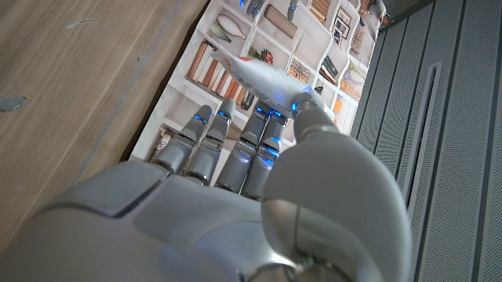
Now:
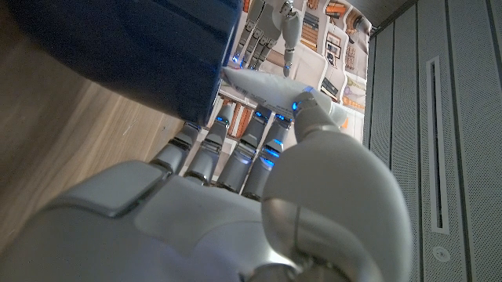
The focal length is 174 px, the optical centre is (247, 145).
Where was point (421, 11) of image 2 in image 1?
[437, 13]
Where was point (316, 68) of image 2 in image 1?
[320, 43]
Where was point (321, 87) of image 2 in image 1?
[321, 65]
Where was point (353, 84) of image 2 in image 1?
[354, 70]
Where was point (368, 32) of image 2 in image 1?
[380, 18]
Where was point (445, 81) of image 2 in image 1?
[442, 87]
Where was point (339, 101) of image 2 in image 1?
[336, 84]
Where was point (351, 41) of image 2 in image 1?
[361, 23]
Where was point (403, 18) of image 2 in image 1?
[418, 15]
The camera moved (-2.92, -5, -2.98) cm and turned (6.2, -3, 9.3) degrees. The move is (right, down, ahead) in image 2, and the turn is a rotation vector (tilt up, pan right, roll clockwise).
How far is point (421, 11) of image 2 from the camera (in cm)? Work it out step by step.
Match in image 1: (437, 13)
Lens distortion: small, but non-square pixels can throw off triangulation
Estimated depth ≈ 158.9 cm
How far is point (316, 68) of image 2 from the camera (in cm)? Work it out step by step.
Match in image 1: (320, 43)
Lens distortion: small, but non-square pixels can throw off triangulation
Estimated depth ≈ 91.3 cm
